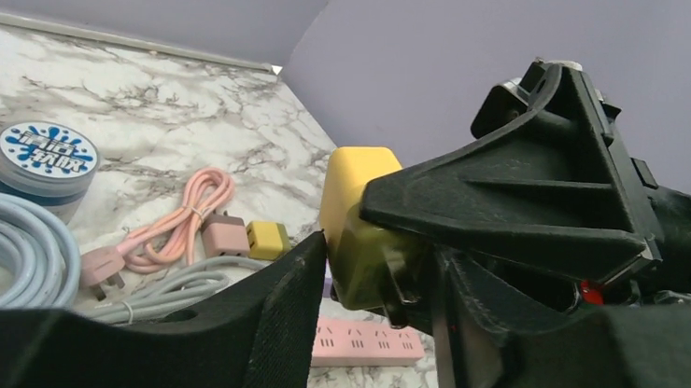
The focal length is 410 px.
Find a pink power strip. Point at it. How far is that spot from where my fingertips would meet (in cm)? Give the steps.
Where the fingertips would meet: at (376, 240), depth ≈ 14.9 cm
Pink power strip: at (355, 343), depth ≈ 44.4 cm
Forward = object depth - fingertip depth = 44.4 - 14.9 = 29.5 cm
Right of the fingertips ≈ -3.8 cm
Down from the fingertips ≈ 15.1 cm
Total distance = sqrt(forward^2 + right^2 + down^2) = sqrt(29.5^2 + (-3.8)^2 + 15.1^2) = 33.4 cm
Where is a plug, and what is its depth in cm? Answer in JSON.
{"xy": [225, 241], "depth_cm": 42.4}
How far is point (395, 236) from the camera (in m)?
0.118
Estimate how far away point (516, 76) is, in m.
0.695
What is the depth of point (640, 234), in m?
0.118
